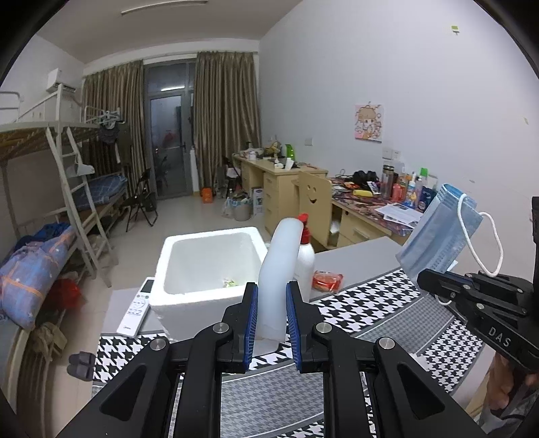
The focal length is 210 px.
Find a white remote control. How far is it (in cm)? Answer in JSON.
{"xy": [131, 321], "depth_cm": 33.3}
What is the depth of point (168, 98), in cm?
280.0
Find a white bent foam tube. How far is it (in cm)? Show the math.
Position in the image: (278, 267)
Opposite edges: (259, 275), (289, 280)
Size in the image = √((289 − 259)² + (280 − 275)²) = 30 px
Physical size ≈ 2.0 cm
Depth = focal length × physical size ÷ size in the image = 210 × 2.0 ÷ 30 = 14.0 cm
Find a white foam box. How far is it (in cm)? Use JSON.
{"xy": [189, 297], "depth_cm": 22.9}
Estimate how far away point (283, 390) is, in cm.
25.9
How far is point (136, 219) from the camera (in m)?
2.737
